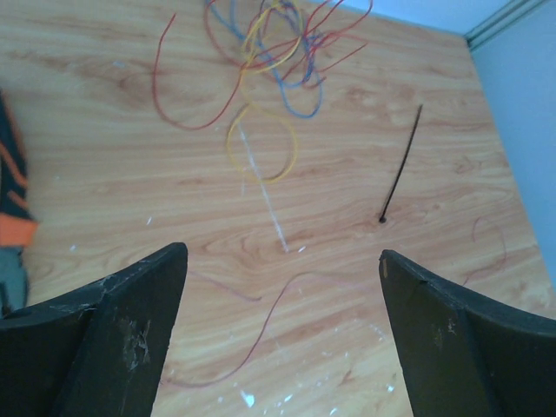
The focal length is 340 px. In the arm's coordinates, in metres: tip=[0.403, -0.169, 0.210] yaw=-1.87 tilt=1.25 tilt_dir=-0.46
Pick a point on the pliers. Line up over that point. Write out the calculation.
Pliers: pixel (18, 226)
Spot straight below the gripper: (190, 292)
Error right in the picture ~ -0.136 m
Error up in the picture ~ 0.035 m
Picture right, in the arm's axes = (cos(yaw), sin(yaw)) = (cos(-1.87), sin(-1.87)) = (-0.295, -0.956)
Picture up, in the arm's axes = (-sin(yaw), cos(yaw)) = (0.956, -0.295)
Move = error right * picture right + error up * picture up = -0.136 * (-0.295, -0.956) + 0.035 * (0.956, -0.295) = (0.074, 0.120) m
Goal = tip + move = (0.403, -0.169) + (0.074, 0.120) = (0.477, -0.049) m
Length of the move = sqrt(0.074**2 + 0.120**2) = 0.141 m
Lined up already (within 0.02 m)? 0.141 >= 0.02, so no
